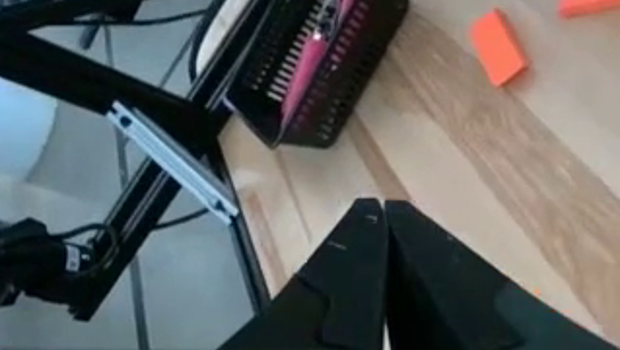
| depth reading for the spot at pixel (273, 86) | 526 mm |
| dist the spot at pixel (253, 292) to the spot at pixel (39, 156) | 4089 mm |
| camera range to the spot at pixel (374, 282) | 75 mm |
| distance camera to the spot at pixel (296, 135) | 452 mm |
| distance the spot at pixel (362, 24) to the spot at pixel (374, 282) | 381 mm |
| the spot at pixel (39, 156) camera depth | 4201 mm |
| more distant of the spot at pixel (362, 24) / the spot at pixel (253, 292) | The spot at pixel (253, 292) |
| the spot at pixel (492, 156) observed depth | 358 mm |
